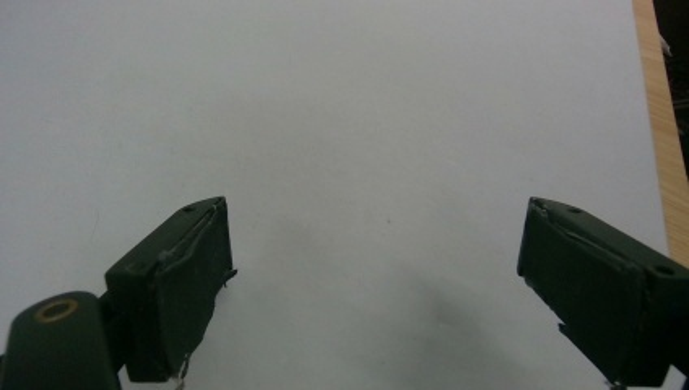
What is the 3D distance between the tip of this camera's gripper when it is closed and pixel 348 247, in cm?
2.1

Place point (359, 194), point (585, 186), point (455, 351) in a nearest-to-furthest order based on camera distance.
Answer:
1. point (455, 351)
2. point (359, 194)
3. point (585, 186)

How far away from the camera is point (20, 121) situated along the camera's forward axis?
128 millimetres

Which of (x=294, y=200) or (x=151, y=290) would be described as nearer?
(x=151, y=290)

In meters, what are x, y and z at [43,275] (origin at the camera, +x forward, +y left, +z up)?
(0.106, 0.091, -0.024)

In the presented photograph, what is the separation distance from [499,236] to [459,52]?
110 millimetres

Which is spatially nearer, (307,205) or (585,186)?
(307,205)

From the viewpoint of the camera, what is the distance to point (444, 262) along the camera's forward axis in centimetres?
13.2

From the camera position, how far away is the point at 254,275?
0.117m

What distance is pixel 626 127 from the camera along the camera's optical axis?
192 millimetres

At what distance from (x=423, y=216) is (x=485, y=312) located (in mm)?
41

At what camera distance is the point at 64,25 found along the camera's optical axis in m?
0.154

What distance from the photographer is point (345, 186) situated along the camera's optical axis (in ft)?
0.460

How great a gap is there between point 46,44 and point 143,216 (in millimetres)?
94

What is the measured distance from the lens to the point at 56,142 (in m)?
0.127

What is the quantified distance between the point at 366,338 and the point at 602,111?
184 millimetres

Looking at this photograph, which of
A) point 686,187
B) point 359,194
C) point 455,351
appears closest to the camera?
point 455,351

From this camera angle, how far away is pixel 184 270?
0.225 feet

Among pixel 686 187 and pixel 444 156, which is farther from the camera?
pixel 686 187

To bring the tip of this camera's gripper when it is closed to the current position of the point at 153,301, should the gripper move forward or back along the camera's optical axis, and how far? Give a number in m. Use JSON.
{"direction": "back", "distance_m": 0.052}

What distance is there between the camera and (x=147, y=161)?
0.130 meters

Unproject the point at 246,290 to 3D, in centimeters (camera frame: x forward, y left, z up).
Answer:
(11.4, 3.2, -3.1)

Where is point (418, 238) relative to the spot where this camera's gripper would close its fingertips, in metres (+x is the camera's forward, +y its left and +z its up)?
(0.023, -0.020, -0.010)

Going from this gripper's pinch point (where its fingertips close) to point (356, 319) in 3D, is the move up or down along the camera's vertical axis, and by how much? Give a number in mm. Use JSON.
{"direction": "down", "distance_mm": 34}

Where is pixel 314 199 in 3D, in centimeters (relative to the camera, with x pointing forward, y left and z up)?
(13.5, 1.1, -0.2)

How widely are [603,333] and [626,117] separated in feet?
0.594
